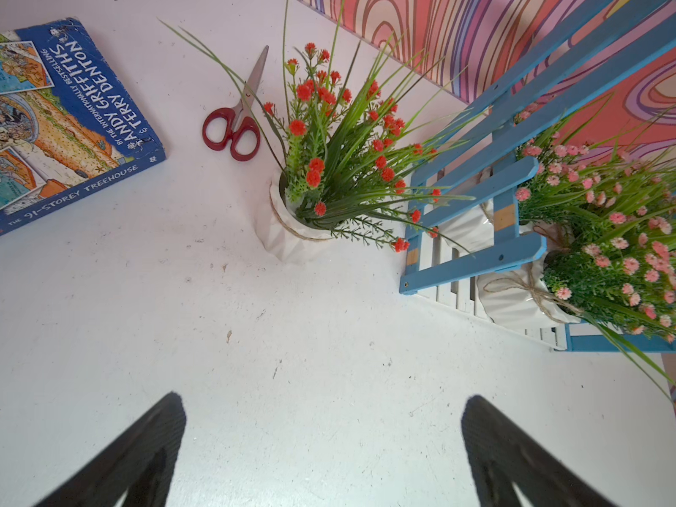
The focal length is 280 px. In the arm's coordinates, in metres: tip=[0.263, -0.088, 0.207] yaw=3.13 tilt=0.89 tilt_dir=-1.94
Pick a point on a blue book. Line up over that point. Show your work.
Blue book: pixel (31, 129)
Spot straight below the gripper: (235, 377)
Gap right in the image ≈ -0.186 m
Gap up in the image ≈ 0.183 m
Image right, in the arm's axes = (cos(yaw), sin(yaw)) = (cos(3.13), sin(3.13)) = (-1.000, 0.012)
Image up, in the arm's axes = (-sin(yaw), cos(yaw)) = (-0.012, -1.000)
Move = gap right × image right + gap up × image up = -0.186 × (-1.000, 0.012) + 0.183 × (-0.012, -1.000) = (0.184, -0.185) m
Goal = tip + move = (0.263, -0.088) + (0.184, -0.185) = (0.447, -0.273) m
Distance to move = √(0.184² + (-0.185)²) = 0.261 m
Lined up before the move (within 0.02 m)? 0.261 ≥ 0.02, so no
